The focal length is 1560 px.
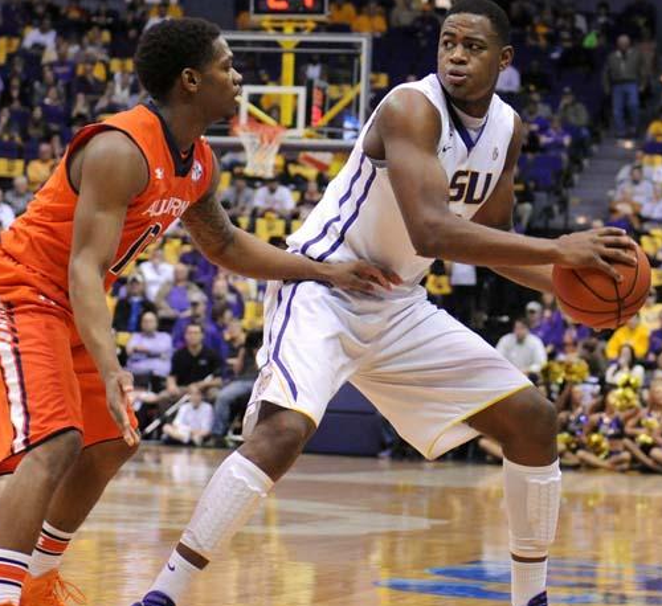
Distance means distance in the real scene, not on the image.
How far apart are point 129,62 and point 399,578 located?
1765 centimetres

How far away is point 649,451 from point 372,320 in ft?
35.0

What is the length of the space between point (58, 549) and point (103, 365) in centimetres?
90

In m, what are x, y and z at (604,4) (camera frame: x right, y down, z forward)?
(4.32, -4.72, 24.81)

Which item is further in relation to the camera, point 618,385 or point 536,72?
point 536,72

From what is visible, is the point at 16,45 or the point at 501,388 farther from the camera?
the point at 16,45

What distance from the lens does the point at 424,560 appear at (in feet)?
22.6

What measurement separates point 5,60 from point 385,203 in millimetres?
19229

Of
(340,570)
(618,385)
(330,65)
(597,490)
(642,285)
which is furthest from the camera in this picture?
(330,65)

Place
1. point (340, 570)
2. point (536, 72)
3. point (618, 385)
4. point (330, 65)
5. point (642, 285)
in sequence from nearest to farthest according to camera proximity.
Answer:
point (642, 285) < point (340, 570) < point (618, 385) < point (330, 65) < point (536, 72)

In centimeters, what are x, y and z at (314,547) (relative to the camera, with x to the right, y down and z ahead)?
(-8, 114, 725)

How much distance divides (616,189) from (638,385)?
5444mm

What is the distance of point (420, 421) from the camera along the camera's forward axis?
4.63 meters

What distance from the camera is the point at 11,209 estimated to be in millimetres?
18161

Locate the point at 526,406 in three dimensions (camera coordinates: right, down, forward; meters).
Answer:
(0.56, 0.30, 4.47)

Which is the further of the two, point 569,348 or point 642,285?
point 569,348

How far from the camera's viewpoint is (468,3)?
4519mm

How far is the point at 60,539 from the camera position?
465 cm

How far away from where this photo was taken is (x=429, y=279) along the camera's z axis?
17.2 m

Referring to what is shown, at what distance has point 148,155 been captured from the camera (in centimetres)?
422

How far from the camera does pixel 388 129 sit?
441 centimetres

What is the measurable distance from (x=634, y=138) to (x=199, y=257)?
7.49m

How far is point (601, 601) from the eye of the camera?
5731 mm
